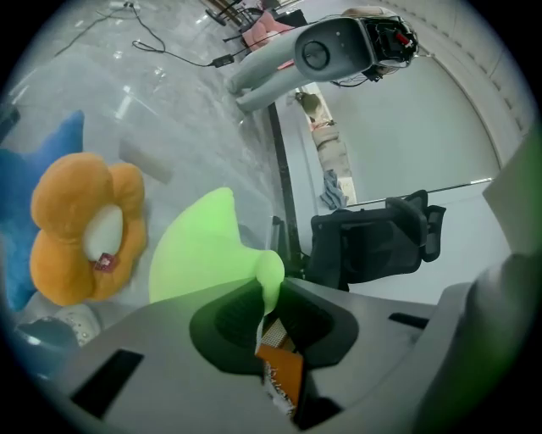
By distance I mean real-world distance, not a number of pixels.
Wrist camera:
Prompt: How far do you reckon point (x=371, y=126) is from point (x=309, y=120)?
Response: 0.642 meters

Prompt: How far do you reckon point (x=304, y=186) is from point (x=273, y=140)?
Response: 0.653 meters

Prompt: How far do you reckon point (x=182, y=111) is from point (x=205, y=177)?
Response: 0.388 meters

Prompt: Depth reading at point (x=273, y=140)?
Response: 1.300 meters

Prompt: i need the depth for point (x=205, y=177)
Response: 0.575 meters

Prompt: How far away does point (x=307, y=211) sit from the point where this was shot?
Response: 1.101 meters

Prompt: Has point (x=371, y=126) got more than 0.6 meters of space between it and the camera? Yes or no?
Response: yes

